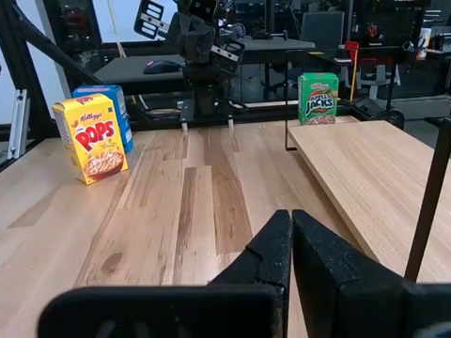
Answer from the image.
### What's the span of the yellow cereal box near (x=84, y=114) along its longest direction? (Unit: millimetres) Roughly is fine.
129mm

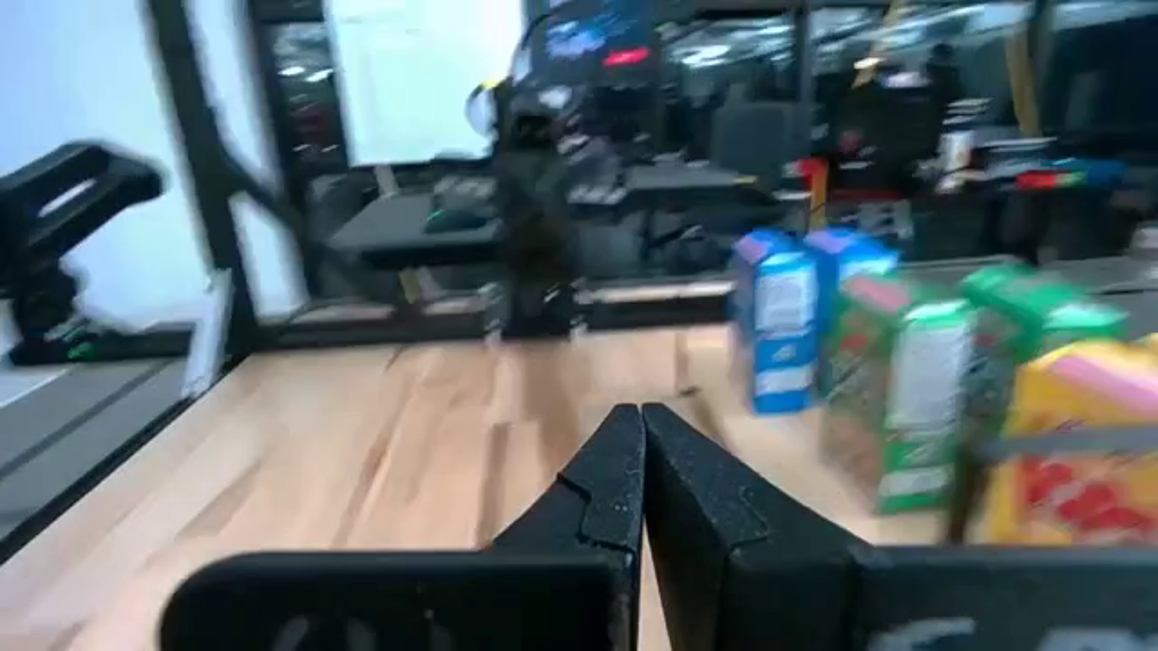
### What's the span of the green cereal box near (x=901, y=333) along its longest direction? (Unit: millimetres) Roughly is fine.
131mm

